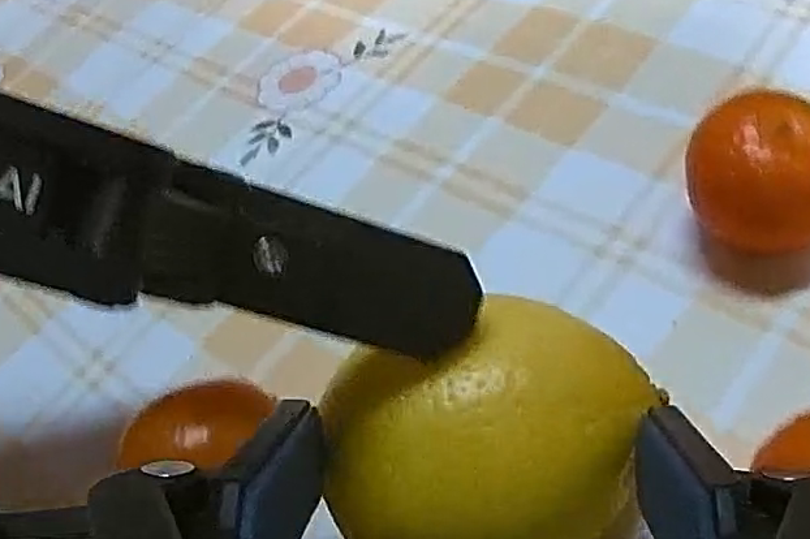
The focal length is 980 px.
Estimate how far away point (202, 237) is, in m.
0.12
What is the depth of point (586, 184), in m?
0.26
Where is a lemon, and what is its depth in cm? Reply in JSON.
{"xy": [487, 444], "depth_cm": 13.4}
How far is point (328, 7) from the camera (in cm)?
34.9
